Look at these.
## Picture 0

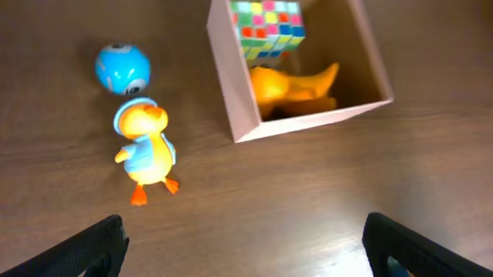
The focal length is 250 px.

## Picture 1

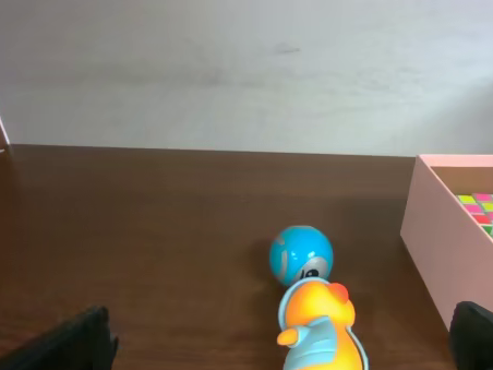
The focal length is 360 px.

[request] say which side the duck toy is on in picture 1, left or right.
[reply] right
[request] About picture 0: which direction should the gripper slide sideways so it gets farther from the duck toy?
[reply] right
